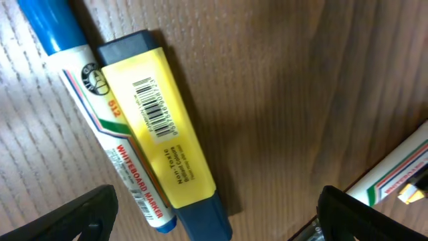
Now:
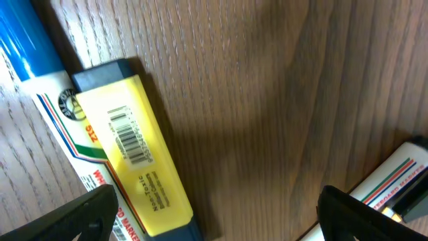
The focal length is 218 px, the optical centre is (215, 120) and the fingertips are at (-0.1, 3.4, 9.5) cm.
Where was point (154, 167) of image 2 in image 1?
[179, 140]
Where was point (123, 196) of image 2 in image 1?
[146, 171]
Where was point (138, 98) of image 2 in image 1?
[162, 70]
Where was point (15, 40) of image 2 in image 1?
[39, 13]
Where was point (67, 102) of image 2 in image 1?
[90, 77]
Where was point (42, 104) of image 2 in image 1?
[67, 79]
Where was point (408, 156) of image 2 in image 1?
out of view
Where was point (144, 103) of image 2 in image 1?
[168, 75]
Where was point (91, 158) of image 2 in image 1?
[114, 133]
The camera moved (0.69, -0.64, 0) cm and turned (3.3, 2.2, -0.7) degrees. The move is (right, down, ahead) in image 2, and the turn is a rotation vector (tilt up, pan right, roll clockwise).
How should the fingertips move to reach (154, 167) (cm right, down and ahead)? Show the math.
In image 1: (179, 140)
Lens distortion: small
Corrected for the turn = (179, 140) rotated by (-3.3, -2.2, 0.7) degrees = (170, 152)
Shift in x = 170 - 154 = 16 px
Pixels from centre = 170 - 215 = -45 px
Depth = (focal length · move right - pixels from centre · move ahead) / shift = (218 · 0.69 - (-45) · 0) / 16 = (150.42 - 0) / 16 = 150.42 / 16 = 9.4 cm
Right of the camera = (x - centre x) · depth / focal length = (154 - 215) · 9.4 / 218 = -2.6 cm
Down from the camera = (y - centre y) · depth / focal length = (167 - 120) · 9.4 / 218 = 2.0 cm
From the fingertips = (right, down, depth) - fingertips = (-2.6, 2.0, 9.4) - (-0.1, 3.4, 9.5) = (-2.5, -1.4, -0.1) cm
Is that point where the fingertips would close? maybe
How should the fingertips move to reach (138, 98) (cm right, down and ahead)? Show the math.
In image 1: (162, 70)
Lens distortion: small
Corrected for the turn = (162, 70) rotated by (-3.3, -2.2, 0.7) degrees = (154, 82)
Shift in x = 154 - 138 = 16 px
Pixels from centre = 154 - 215 = -61 px
Depth = (focal length · move right - pixels from centre · move ahead) / shift = (218 · 0.69 - (-61) · 0) / 16 = (150.42 - 0) / 16 = 150.42 / 16 = 9.4 cm
Right of the camera = (x - centre x) · depth / focal length = (138 - 215) · 9.4 / 218 = -3.3 cm
Down from the camera = (y - centre y) · depth / focal length = (98 - 120) · 9.4 / 218 = -0.9 cm
From the fingertips = (right, down, depth) - fingertips = (-3.3, -0.9, 9.4) - (-0.1, 3.4, 9.5) = (-3.2, -4.3, -0.1) cm
Is that point where the fingertips would close? no
